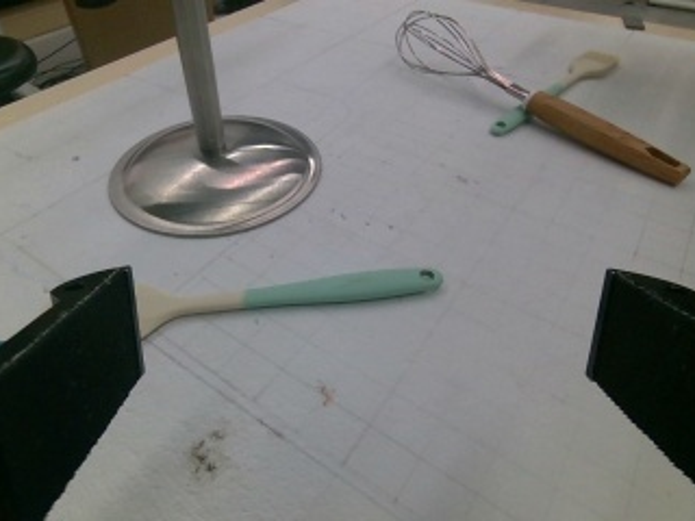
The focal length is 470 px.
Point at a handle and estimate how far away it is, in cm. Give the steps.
Location: (609, 140)
Opposite edges: (530, 100), (683, 177)
Size in the image = √((683 − 530)² + (177 − 100)²) = 171 px
Actual size ≈ 11.8 cm
Distance = focal length × actual size ÷ size in the image = 470 × 11.8 ÷ 171 = 32.4 cm
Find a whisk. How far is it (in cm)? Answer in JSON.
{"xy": [433, 40], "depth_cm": 50.6}
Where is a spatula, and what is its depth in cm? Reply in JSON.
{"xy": [359, 287], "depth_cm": 24.7}
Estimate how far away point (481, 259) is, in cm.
26.9
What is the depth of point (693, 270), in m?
0.260
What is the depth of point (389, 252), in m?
0.274
